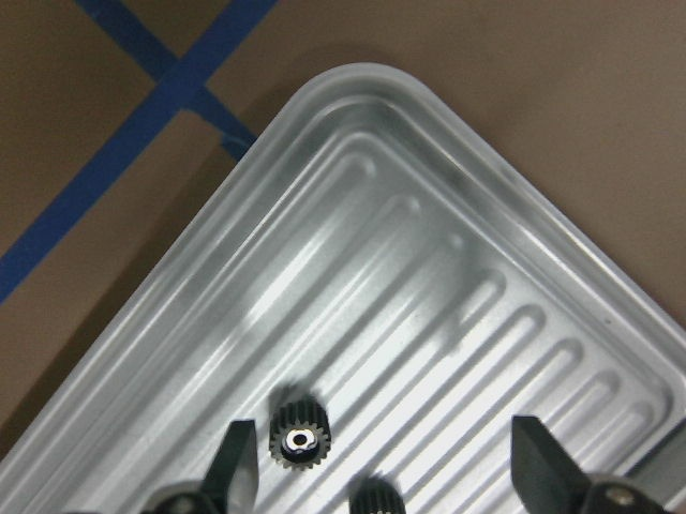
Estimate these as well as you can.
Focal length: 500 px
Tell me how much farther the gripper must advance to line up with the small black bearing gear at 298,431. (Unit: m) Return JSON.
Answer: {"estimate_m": 0.013}
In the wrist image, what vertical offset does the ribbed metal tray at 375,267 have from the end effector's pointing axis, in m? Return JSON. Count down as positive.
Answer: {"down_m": -0.054}
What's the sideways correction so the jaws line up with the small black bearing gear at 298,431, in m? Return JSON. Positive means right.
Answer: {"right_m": -0.029}
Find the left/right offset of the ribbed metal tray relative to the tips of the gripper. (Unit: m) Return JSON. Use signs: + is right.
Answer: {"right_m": -0.002}
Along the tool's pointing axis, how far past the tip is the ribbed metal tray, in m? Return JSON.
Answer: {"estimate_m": 0.014}
